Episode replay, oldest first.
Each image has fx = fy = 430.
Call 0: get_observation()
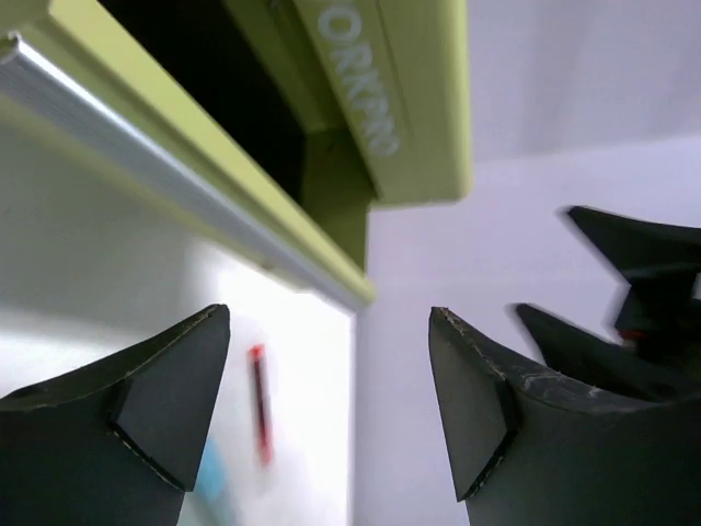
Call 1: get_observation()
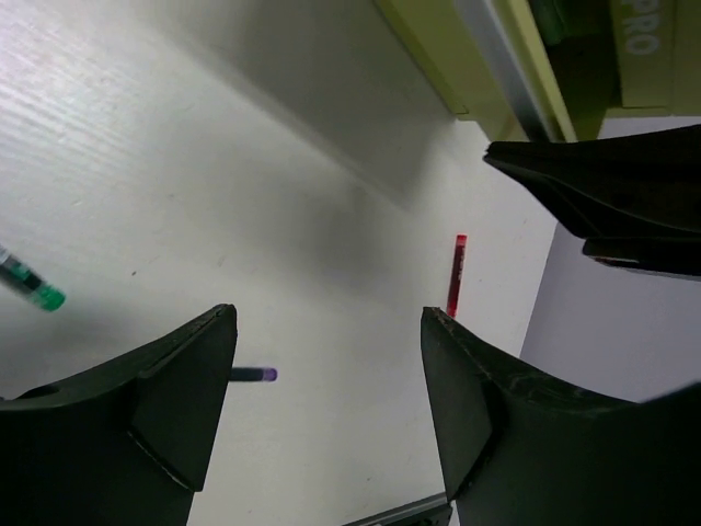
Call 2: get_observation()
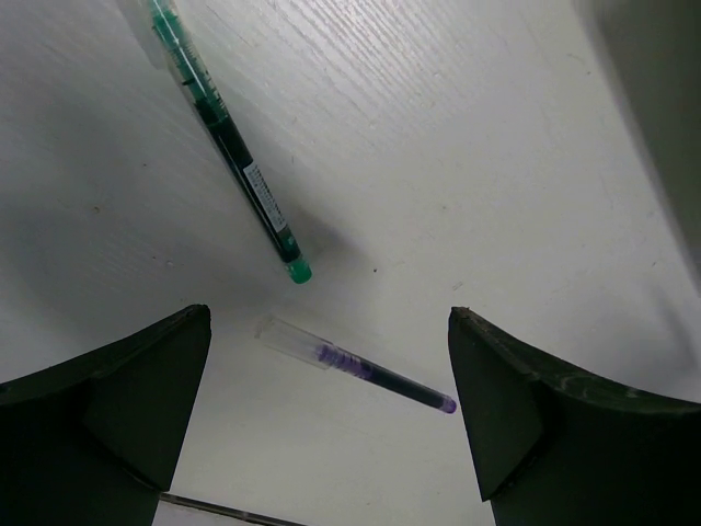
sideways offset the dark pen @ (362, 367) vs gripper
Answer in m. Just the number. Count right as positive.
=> 0.016
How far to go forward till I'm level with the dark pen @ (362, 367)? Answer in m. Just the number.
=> 0.024
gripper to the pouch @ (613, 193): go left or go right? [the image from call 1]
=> right
